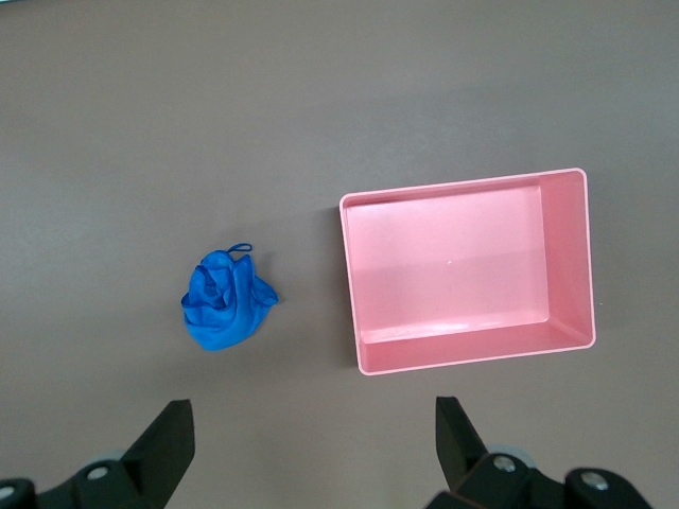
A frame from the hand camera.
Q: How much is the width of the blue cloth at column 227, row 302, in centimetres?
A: Around 12.6 cm.
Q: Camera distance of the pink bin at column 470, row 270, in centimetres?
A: Around 62.9 cm.
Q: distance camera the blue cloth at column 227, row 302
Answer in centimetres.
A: Around 59.5 cm.
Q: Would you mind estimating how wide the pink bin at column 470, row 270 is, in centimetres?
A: Around 32.9 cm.
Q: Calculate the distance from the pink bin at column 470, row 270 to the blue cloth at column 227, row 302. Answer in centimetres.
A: Around 36.7 cm.
